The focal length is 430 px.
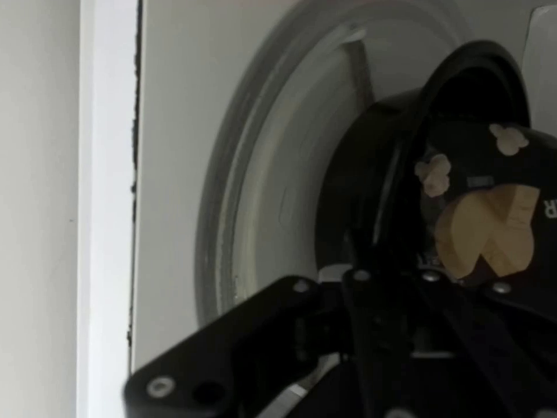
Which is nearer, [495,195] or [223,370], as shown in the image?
[223,370]

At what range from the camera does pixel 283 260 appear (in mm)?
222

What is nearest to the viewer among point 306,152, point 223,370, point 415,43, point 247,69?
point 223,370

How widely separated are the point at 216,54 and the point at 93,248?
94 millimetres

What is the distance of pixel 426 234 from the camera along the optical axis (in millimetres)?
178

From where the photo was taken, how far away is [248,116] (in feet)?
0.617

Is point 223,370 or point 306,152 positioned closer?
point 223,370

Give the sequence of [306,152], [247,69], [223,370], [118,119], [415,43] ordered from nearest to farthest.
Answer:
1. [223,370]
2. [118,119]
3. [247,69]
4. [306,152]
5. [415,43]

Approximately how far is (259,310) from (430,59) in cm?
23.4

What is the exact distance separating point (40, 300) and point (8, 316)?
13 millimetres

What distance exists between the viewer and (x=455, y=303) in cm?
10.5

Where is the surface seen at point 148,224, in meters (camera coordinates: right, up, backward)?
(-0.050, -0.006, -0.166)

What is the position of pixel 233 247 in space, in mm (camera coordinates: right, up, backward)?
(-21, -18, -197)

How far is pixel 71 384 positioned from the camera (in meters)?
0.205

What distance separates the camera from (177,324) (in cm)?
18.3

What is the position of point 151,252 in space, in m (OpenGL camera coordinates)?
(-0.050, -0.017, -0.169)

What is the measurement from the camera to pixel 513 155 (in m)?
0.192

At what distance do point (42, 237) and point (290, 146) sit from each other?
117 millimetres

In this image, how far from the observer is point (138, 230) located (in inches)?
6.48

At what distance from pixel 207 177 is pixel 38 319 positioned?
97 millimetres

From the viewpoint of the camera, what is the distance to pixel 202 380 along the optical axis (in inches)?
3.39

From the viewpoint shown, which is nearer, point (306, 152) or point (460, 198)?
point (460, 198)

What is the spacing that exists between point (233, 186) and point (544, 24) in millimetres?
323
